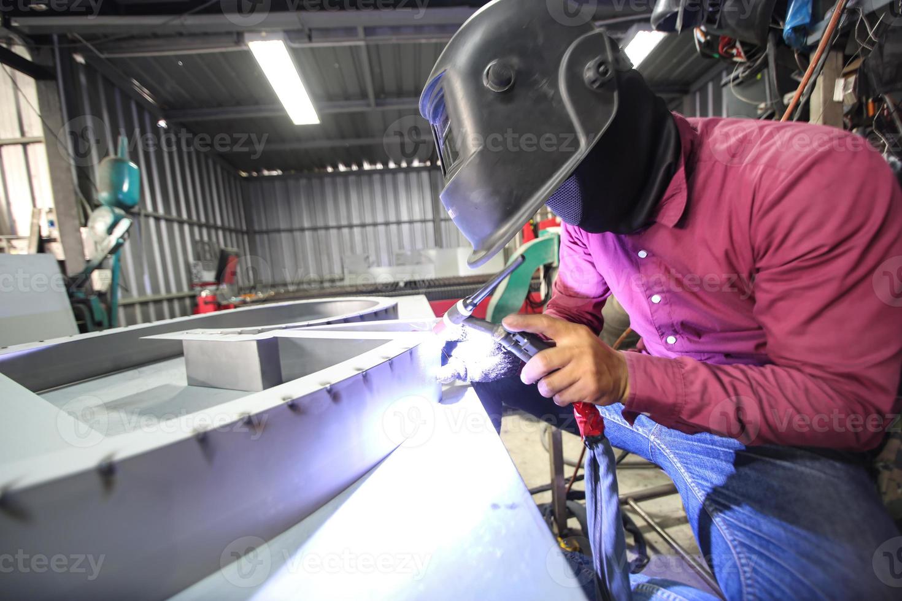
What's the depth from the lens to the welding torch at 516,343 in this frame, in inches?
I'd say 18.9 inches.
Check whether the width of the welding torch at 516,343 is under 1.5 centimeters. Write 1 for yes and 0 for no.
0
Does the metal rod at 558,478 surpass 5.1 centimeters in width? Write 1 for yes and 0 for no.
0
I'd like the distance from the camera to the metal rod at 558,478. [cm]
Around 91.6 centimeters.
